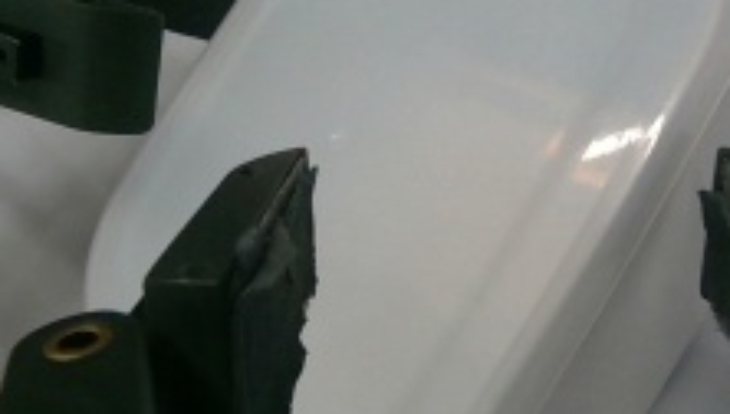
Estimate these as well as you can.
### Of pixel column 198, row 87 and the container located at column 445, row 175, which has the smaller depth?
container located at column 445, row 175

### Of pixel column 159, row 353 and pixel column 649, row 67, which has the smaller depth?
pixel column 159, row 353

### Of pixel column 1, row 257 and pixel column 383, row 300, which has the smaller depth?
pixel column 383, row 300

### I'd like the distance from the camera to pixel column 343, row 274. (in centimetres)
12

### How much distance separates the camera from pixel column 626, row 47 (centimetres)?
10

